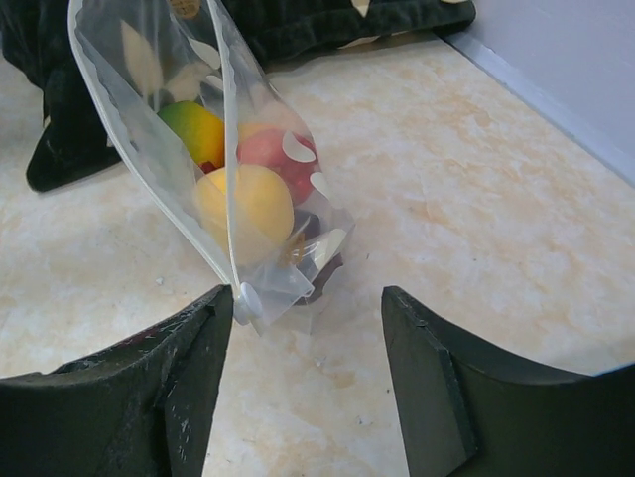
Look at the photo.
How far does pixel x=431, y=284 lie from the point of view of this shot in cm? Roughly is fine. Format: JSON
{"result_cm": 38}
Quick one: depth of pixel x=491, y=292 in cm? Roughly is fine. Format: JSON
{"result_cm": 38}
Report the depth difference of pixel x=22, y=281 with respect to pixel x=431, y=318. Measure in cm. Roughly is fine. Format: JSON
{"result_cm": 26}
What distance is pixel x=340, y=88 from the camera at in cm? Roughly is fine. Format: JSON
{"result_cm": 56}
